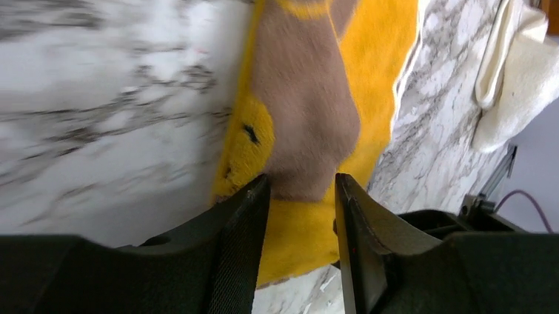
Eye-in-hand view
the cream towel near (529, 71) forward offset from the jaw tips along the gripper's axis:
0.232 m
approach-axis distance from the jaw tips to the yellow towel near (330, 54):
0.038 m
required lateral move for the yellow towel near (330, 54):
Right
